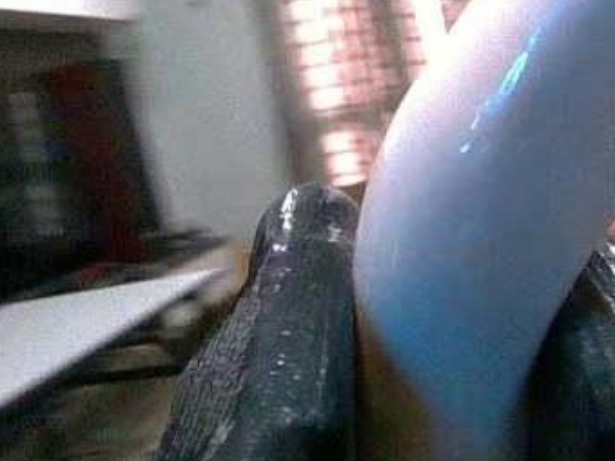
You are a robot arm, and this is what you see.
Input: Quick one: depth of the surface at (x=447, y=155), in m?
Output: 0.063 m
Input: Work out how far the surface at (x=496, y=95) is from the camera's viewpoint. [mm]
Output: 62 mm
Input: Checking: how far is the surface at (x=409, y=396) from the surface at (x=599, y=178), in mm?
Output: 27 mm
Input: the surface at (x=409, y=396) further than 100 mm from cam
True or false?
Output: false
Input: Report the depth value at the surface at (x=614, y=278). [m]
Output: 0.065 m
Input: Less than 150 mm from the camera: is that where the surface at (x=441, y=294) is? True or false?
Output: true
